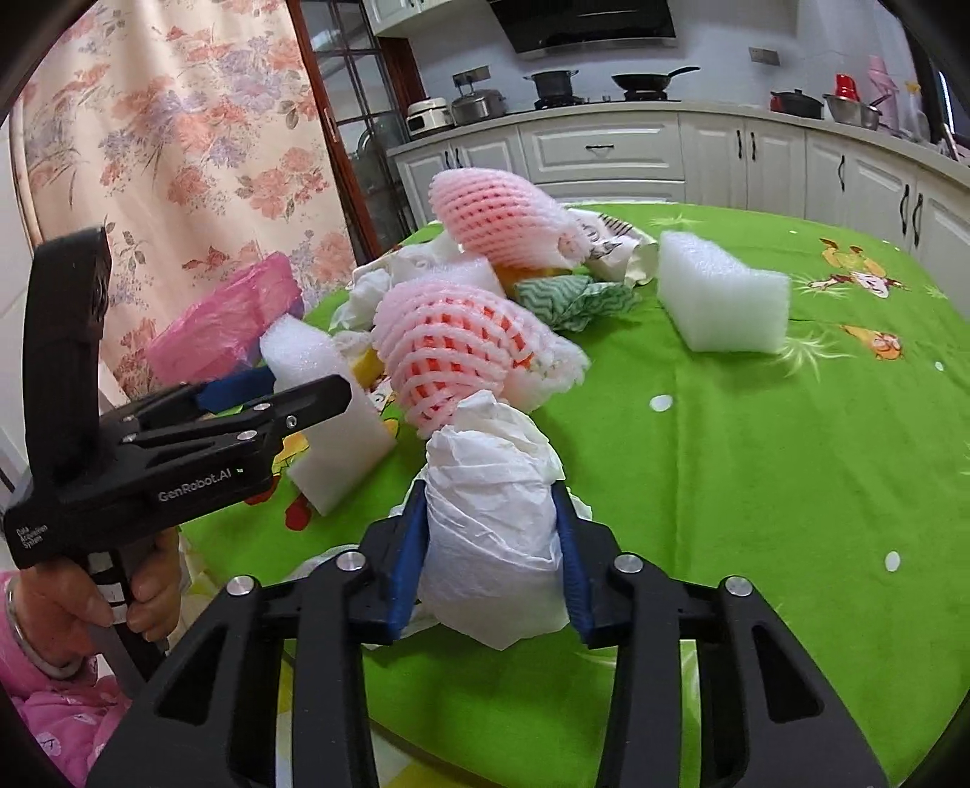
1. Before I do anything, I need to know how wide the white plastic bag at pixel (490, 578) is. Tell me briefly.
About 3.6 cm across.
